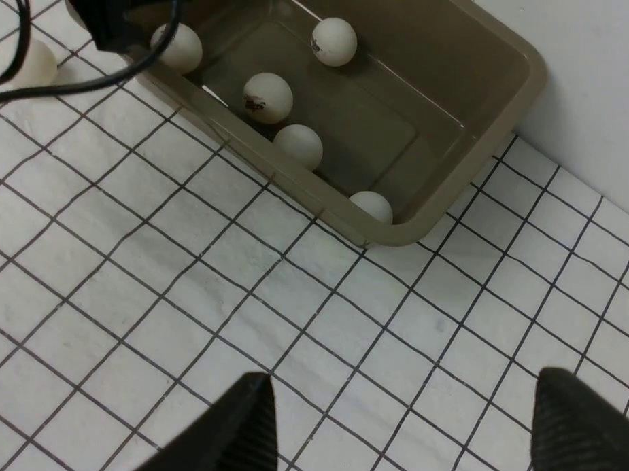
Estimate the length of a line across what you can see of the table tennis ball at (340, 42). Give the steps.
Actual size ≈ 4.0 cm
Opposite edges: (311, 42), (357, 42)
Size in pixels = 357 - 311 = 46 px
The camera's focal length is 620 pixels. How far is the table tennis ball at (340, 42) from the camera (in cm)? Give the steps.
Depth = focal length * actual size / size in pixels = 620 * 4.0 / 46 = 53.9 cm
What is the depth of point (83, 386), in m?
0.411
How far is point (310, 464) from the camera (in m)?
0.424
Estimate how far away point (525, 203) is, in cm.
55.9
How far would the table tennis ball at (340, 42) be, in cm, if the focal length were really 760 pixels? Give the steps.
Depth = focal length * actual size / size in pixels = 760 * 4.0 / 46 = 66.1 cm
